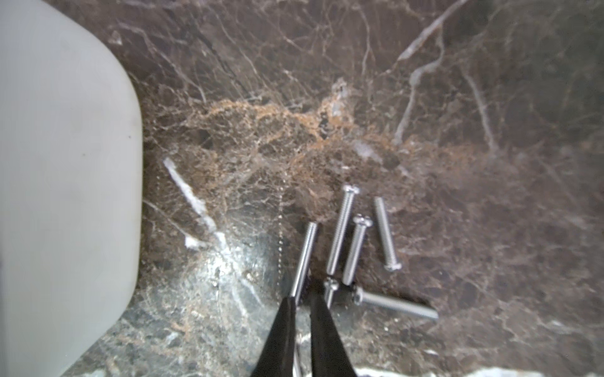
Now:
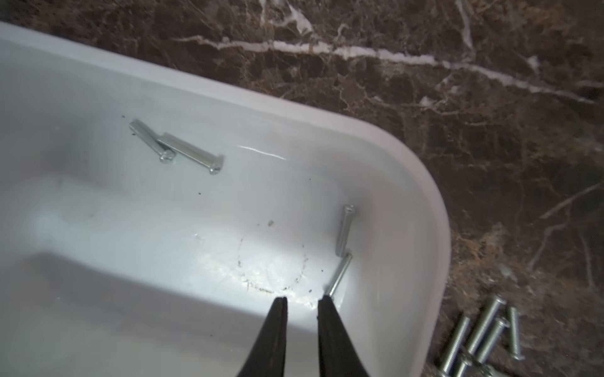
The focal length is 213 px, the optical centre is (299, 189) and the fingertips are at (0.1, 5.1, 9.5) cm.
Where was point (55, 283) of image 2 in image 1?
out of view
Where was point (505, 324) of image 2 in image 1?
[364, 222]
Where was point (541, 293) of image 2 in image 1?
[421, 173]
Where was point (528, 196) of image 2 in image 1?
[375, 28]
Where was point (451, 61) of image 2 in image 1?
out of view
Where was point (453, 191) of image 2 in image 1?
[264, 44]
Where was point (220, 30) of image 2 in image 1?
out of view
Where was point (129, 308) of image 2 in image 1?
out of view
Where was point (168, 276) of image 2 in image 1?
out of view
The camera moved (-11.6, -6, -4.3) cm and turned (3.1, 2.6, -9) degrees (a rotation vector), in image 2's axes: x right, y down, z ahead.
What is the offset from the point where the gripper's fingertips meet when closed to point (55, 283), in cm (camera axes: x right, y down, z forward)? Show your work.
In image 1: out of view, so can't triangulate
Estimated depth ≈ 14.0 cm
Right of the camera ≈ -16.2 cm
Down from the camera ≈ 5.8 cm
From the fingertips = (right, down, depth) - fingertips = (-16.2, 5.8, 14.0) - (0.1, 5.1, 9.5) = (-16.3, 0.7, 4.5) cm
Between the fingers? no
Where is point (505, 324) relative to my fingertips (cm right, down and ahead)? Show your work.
In image 1: (364, 222)
Lens distortion: small
Without the rotation = (364, 222) rotated by (-3.1, -2.6, 9) degrees = (347, 242)
Shift in x = 347 - 505 = -158 px
Pixels from centre = 347 - 299 = 48 px
Depth = (focal length × move right - pixels from centre × move ahead) / shift = (213 × (-11.6) - 48 × (-4.3)) / (-158) = (-2470.8 - (-206.4)) / (-158) = -2264.4 / (-158) = 14.3 cm
Right of the camera ≈ 13.9 cm
Down from the camera ≈ 8.5 cm
From the fingertips = (right, down, depth) - fingertips = (13.9, 8.5, 14.3) - (0.1, 5.1, 9.5) = (13.8, 3.4, 4.8) cm
Between the fingers? no
